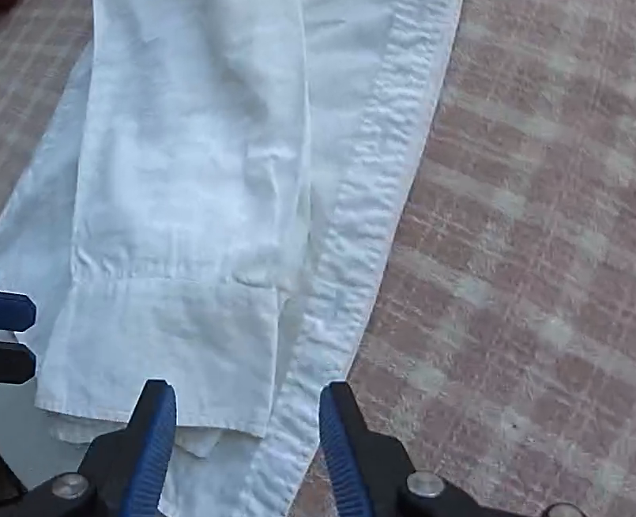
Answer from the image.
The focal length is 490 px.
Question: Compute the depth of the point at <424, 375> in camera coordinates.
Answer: 18.3 cm

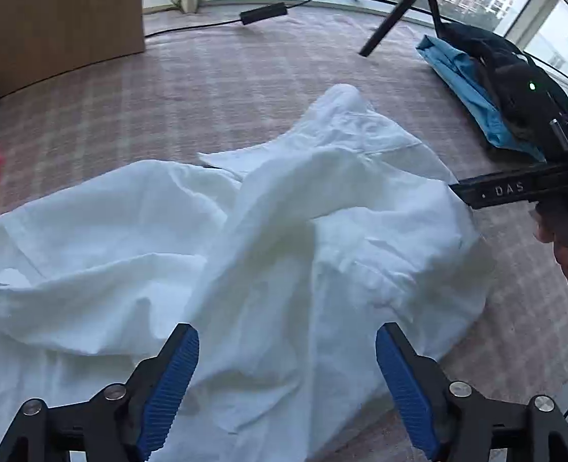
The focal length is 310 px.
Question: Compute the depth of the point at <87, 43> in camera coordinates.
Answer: 28.6 cm

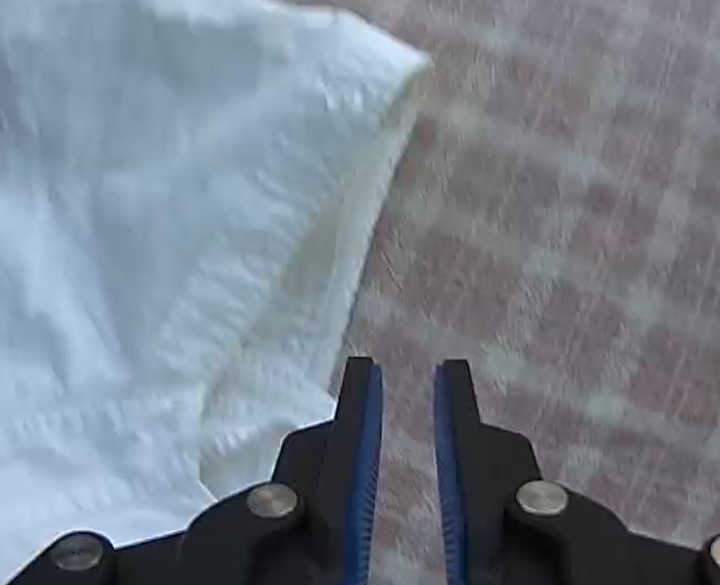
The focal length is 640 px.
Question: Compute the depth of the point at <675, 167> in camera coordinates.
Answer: 21.6 cm

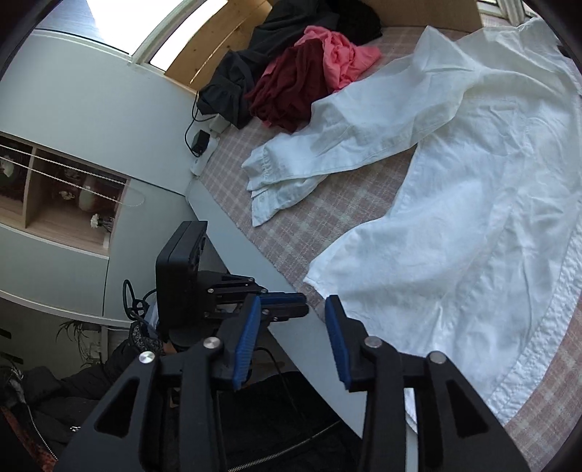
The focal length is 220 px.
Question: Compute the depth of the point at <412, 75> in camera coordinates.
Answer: 20.4 cm

